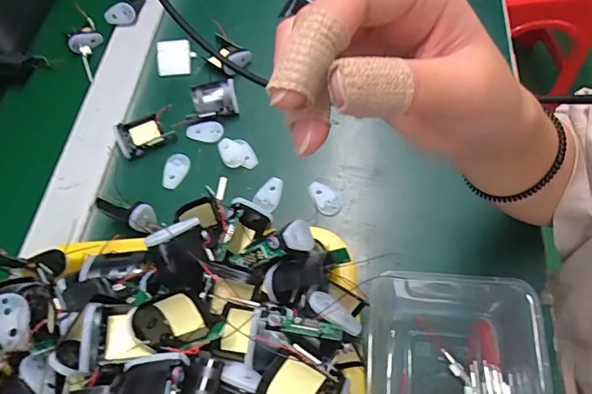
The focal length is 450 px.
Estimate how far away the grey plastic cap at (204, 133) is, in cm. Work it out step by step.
Edges: (186, 130), (223, 133)
Physical span ≈ 3.8 cm
Apparent span = √((223 - 186)² + (133 - 130)²) = 37 px
Depth = focal length · physical span / apparent span = 450 · 3.8 / 37 = 46.2 cm
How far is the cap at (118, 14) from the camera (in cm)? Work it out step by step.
Edges: (103, 14), (136, 14)
Physical span ≈ 3.8 cm
Apparent span = 136 - 103 = 33 px
Depth = focal length · physical span / apparent span = 450 · 3.8 / 33 = 51.8 cm
